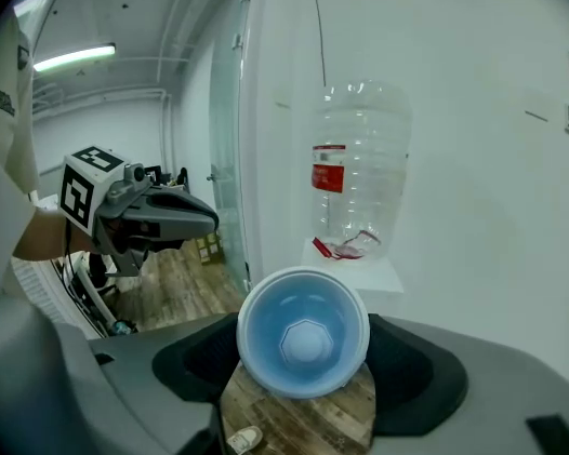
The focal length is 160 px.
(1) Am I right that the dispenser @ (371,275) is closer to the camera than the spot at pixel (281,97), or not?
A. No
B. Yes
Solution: B
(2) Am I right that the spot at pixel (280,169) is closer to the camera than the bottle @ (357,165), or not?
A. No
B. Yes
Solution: A
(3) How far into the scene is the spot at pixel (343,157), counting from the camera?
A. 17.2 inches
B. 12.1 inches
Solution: B
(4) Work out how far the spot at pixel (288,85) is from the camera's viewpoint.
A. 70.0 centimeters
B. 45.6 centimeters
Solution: A
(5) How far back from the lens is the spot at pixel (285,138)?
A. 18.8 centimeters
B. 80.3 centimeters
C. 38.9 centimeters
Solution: B
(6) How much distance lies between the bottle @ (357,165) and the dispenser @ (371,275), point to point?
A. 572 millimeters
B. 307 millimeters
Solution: B
